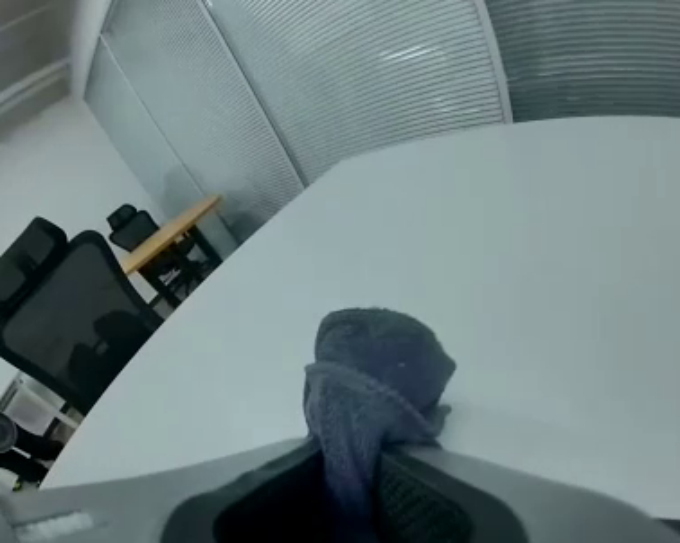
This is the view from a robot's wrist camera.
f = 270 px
pixel (495, 263) distance from lens = 0.206 m.
depth order pixel (313, 247) vs pixel (423, 78) - farther = Pixel (423, 78).
estimated depth of pixel (592, 337) = 0.124 m.
